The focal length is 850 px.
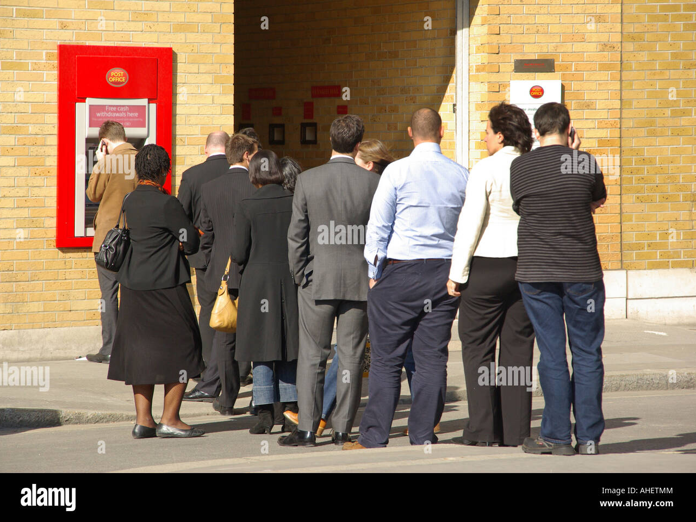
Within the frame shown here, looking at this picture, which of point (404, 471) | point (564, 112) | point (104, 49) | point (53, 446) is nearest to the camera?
point (404, 471)

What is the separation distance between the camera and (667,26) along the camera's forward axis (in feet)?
34.9

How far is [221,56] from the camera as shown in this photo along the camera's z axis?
921 cm

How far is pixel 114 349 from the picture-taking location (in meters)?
6.01

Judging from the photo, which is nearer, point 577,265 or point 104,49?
point 577,265

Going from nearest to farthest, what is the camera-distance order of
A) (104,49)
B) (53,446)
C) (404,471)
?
(404,471)
(53,446)
(104,49)

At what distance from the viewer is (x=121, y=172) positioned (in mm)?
8193

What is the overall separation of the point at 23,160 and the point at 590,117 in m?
6.58

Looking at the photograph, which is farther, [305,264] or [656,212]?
[656,212]

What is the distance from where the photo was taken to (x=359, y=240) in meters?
5.57

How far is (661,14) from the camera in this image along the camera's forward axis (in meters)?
10.6

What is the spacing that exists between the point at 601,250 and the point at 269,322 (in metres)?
5.98

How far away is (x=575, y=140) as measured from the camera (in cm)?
504

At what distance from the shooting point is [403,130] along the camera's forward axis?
11.5m

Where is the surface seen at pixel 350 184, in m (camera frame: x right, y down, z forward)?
(0.02, -0.51, 5.57)

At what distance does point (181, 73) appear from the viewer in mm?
9068

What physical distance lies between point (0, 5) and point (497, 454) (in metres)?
6.75

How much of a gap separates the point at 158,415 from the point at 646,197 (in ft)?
22.4

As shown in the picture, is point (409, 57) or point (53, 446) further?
point (409, 57)

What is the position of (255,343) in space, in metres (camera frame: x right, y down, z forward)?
(-0.64, 0.58, 5.91)

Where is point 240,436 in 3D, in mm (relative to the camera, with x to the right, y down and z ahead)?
(-777, 1269, 6140)

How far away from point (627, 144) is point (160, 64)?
5.75 metres

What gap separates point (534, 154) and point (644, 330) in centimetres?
596
